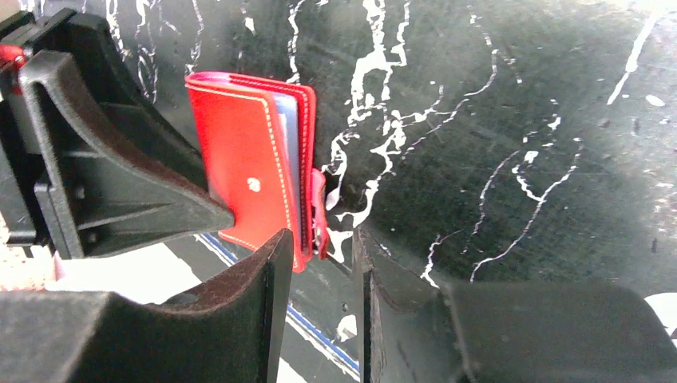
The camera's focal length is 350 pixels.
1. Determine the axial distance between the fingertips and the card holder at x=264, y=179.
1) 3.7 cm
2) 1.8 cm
1)
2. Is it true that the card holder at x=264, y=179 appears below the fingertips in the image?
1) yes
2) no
2)
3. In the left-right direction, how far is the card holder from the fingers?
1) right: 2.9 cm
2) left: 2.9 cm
2)
